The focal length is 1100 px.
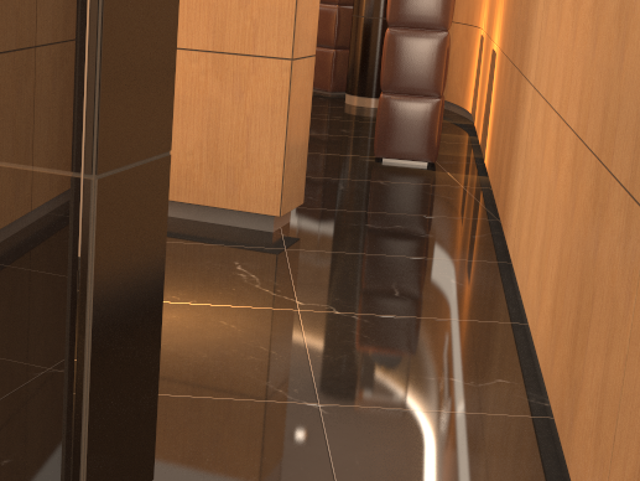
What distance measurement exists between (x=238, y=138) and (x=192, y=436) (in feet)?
8.97

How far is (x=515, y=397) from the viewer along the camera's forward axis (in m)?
3.88

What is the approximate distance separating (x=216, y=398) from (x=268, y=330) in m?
0.75

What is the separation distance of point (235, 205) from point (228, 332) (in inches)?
67.4

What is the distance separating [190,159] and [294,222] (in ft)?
2.32

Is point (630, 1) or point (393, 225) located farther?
point (393, 225)

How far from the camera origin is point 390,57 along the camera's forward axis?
8139mm

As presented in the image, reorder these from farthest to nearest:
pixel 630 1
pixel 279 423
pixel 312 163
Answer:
pixel 312 163 > pixel 279 423 > pixel 630 1

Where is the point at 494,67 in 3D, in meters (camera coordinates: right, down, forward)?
(1.26, -1.26, 8.08)

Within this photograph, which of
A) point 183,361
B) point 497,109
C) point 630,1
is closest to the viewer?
point 630,1

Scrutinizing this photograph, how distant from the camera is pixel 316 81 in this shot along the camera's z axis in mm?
12587

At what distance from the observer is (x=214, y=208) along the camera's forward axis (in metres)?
5.98

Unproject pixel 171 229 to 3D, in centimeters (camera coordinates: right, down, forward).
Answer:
(-79, -6, 577)

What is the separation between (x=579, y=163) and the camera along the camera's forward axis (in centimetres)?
345

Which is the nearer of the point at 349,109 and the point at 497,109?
the point at 497,109

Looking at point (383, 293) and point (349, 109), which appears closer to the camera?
point (383, 293)

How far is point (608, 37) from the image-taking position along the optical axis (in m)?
3.15

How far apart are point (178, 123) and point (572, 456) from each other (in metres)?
3.39

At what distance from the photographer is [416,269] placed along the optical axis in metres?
5.42

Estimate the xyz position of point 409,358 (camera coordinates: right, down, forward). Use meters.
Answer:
(0.33, 0.44, 4.16)

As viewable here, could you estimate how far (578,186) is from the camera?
342 centimetres

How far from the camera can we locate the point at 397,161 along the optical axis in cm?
839

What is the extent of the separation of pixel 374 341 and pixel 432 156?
13.6ft
